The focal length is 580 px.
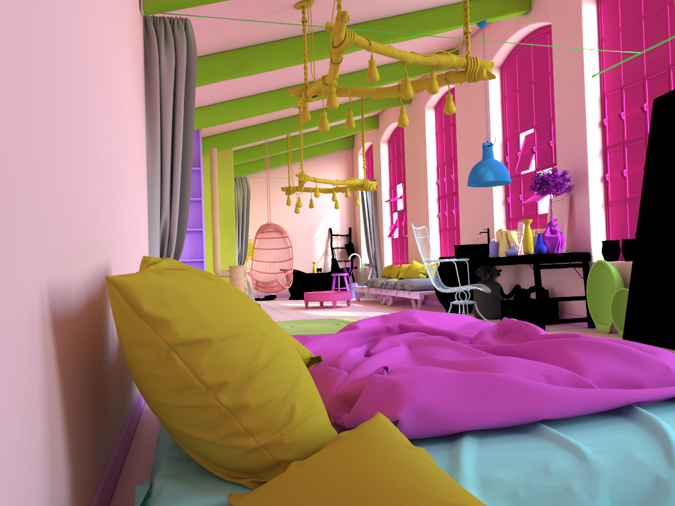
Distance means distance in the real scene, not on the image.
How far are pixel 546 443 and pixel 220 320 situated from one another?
1.02 m

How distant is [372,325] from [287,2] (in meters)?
3.72

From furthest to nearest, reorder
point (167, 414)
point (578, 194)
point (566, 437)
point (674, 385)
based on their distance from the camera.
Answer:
point (578, 194) > point (674, 385) > point (566, 437) > point (167, 414)

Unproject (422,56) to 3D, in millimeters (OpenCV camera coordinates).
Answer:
(687, -1650, 4740)

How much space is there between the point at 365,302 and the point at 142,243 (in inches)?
335

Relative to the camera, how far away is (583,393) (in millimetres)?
1873

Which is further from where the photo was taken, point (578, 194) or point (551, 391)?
point (578, 194)

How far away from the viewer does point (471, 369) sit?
2029 millimetres

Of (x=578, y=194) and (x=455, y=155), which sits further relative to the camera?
(x=455, y=155)

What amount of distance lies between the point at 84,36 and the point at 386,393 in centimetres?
144

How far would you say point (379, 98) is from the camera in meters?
5.57

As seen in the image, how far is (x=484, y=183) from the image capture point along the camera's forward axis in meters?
7.39

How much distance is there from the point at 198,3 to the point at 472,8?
3928 millimetres

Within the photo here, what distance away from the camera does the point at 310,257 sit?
14937 mm

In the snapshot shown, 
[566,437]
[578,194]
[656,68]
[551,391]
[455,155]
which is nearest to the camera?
[566,437]

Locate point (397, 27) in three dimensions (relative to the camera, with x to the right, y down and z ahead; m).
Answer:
(0.69, -2.71, 6.80)

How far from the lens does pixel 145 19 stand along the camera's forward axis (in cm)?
458

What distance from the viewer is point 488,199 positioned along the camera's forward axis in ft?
27.7

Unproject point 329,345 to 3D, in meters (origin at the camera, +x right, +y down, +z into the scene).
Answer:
(-0.03, 0.39, 2.66)

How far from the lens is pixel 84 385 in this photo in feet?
5.35

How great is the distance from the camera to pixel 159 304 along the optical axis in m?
1.33

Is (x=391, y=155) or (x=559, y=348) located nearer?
(x=559, y=348)

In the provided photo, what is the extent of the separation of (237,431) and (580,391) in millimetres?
1122
